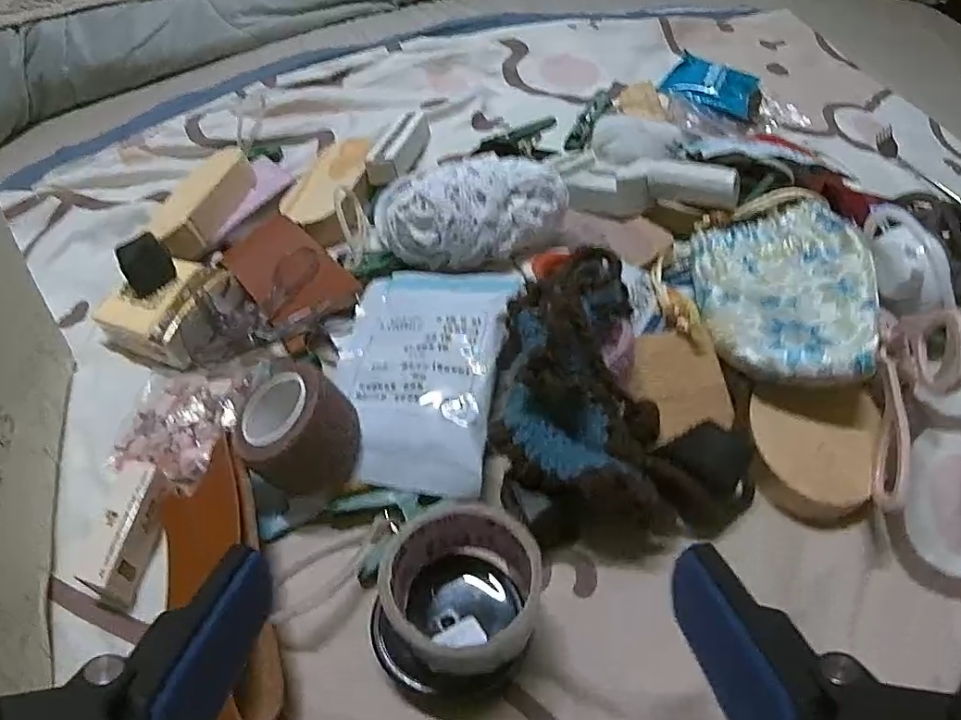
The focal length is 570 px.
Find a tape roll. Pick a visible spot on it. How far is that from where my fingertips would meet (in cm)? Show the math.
Where the fingertips would meet: at (465, 545), depth: about 13.1 cm
Tape roll: at (298, 439), depth: about 17.7 cm
Forward = object depth - fingertip depth = 17.7 - 13.1 = 4.6 cm
Right of the fingertips: about -5.4 cm
Down from the fingertips: about -2.1 cm
Straight-line distance = sqrt(forward^2 + right^2 + down^2) = sqrt(4.6^2 + (-5.4)^2 + (-2.1)^2) = 7.4 cm
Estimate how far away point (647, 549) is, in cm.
18.3
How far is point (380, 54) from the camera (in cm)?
40.1
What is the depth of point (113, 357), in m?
0.264
